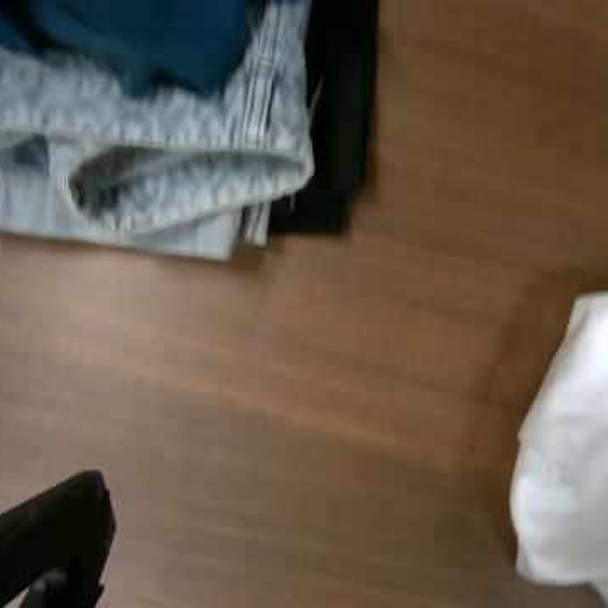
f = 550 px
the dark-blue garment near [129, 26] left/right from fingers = left by 12 cm
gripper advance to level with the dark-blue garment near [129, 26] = 23 cm
